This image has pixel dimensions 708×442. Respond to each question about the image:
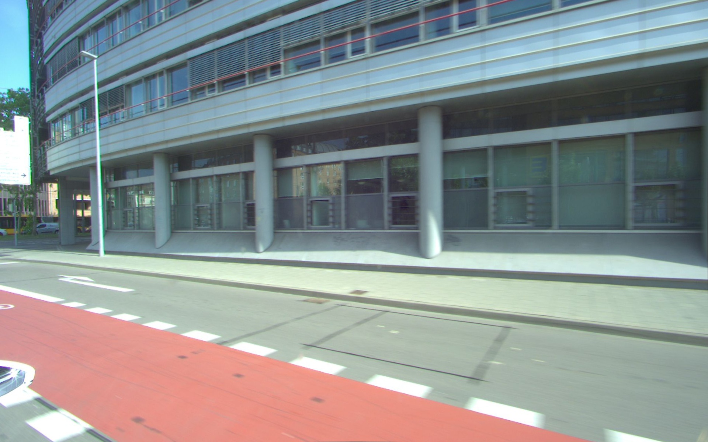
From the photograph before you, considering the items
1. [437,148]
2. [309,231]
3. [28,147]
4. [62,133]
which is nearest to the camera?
[437,148]

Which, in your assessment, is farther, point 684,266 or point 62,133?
point 62,133

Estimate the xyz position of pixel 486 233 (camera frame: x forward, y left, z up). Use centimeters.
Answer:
(962, -350, -14)

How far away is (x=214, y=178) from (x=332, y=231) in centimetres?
658

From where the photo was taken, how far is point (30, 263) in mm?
14744

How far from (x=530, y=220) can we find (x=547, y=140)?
6.38 feet

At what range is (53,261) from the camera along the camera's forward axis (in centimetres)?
1484

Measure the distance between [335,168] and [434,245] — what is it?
5.17 m

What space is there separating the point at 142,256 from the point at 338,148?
32.5ft

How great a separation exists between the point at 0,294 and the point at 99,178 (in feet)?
32.1

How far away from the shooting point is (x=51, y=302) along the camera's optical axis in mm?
7314

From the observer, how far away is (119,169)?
18991 mm

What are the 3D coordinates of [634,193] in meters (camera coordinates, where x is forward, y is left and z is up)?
(8.36, -6.47, 0.77)

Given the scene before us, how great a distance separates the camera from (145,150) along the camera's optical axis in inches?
599

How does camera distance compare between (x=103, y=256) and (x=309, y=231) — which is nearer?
(x=309, y=231)

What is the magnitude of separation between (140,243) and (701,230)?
19.4m

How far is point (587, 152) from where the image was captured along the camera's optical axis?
8926 mm

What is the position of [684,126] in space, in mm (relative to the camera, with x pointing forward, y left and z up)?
(7790, -7102, 2103)

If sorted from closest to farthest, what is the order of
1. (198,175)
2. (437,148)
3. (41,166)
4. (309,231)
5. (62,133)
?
(437,148) → (309,231) → (198,175) → (62,133) → (41,166)

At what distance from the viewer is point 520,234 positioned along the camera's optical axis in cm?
926

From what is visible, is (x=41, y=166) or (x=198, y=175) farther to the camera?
(x=41, y=166)

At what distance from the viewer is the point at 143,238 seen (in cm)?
1686

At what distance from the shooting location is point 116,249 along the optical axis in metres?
17.3
